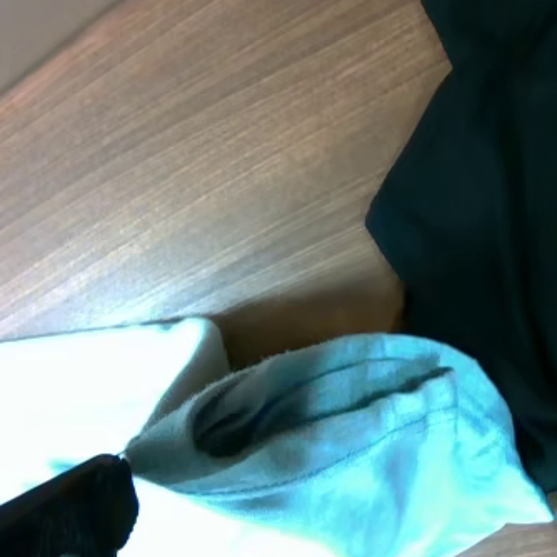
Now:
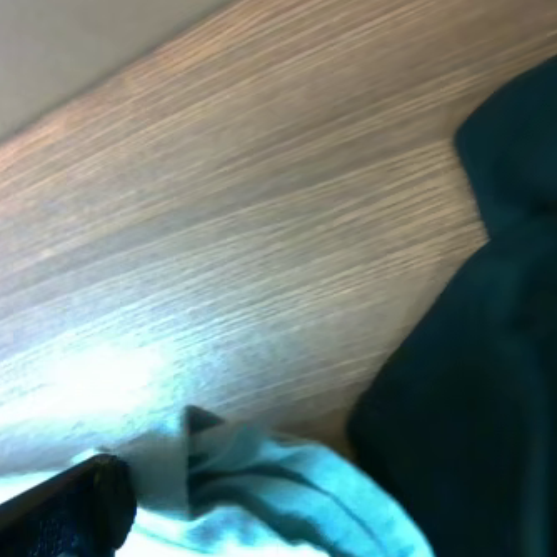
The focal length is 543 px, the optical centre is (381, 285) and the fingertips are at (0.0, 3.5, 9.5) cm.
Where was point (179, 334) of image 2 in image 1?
[227, 183]
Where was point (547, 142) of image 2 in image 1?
out of view
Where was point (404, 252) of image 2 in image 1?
[393, 91]
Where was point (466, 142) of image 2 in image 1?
[429, 1]
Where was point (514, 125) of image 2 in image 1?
out of view
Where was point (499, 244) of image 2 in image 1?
[460, 70]
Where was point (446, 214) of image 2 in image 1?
[421, 58]
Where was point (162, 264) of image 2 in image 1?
[205, 131]
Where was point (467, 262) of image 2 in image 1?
[439, 89]
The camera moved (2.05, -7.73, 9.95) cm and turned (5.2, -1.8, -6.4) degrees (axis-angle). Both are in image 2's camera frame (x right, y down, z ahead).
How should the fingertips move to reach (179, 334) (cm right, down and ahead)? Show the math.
In image 1: (227, 183)
Lens distortion: small
With the camera's turn undone = (227, 183) rotated by (-5.2, 1.8, 6.4) degrees = (257, 219)
Parallax in y = 219 - 334 = -115 px
Pixels from centre = 219 - 285 = -66 px
Depth = (focal length * move down - pixels from centre * move ahead) / parallax = (543 * (-7.73) - (-66) * 9.95) / (-115) = (-4197.39 - (-656.7)) / (-115) = -3540.69 / (-115) = 30.8 cm
Right of the camera = (x - centre x) * depth / focal length = (179 - 381) * 30.8 / 543 = -11.5 cm
Down from the camera = (y - centre y) * depth / focal length = (334 - 285) * 30.8 / 543 = 2.8 cm
From the fingertips = (right, down, depth) - fingertips = (-11.5, 2.8, 30.8) - (0.0, 3.5, 9.5) = (-11.5, -0.7, 21.3) cm
Between the fingers? no
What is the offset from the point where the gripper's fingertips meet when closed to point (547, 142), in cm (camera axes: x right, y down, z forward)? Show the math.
In image 1: out of view, so can't triangulate
Depth by eye ≈ 24.6 cm
Right of the camera = (x - centre x) * depth / focal length = (547 - 381) * 24.6 / 543 = 7.5 cm
Down from the camera = (y - centre y) * depth / focal length = (142 - 285) * 24.6 / 543 = -6.5 cm
From the fingertips = (right, down, depth) - fingertips = (7.5, -6.5, 24.6) - (0.0, 3.5, 9.5) = (7.5, -10.0, 15.1) cm
Between the fingers? no
